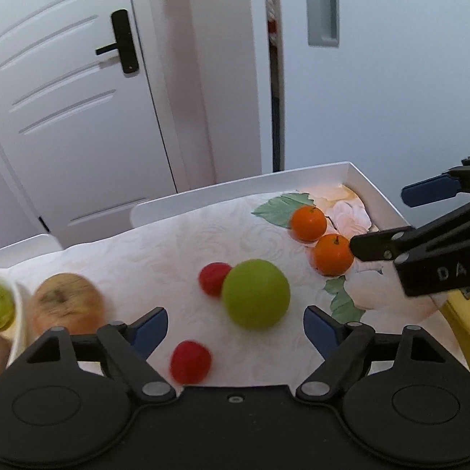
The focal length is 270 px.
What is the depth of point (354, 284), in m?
0.23
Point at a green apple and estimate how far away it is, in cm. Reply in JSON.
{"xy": [255, 298], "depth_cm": 18.8}
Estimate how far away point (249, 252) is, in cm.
27.2
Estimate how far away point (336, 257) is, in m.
0.23
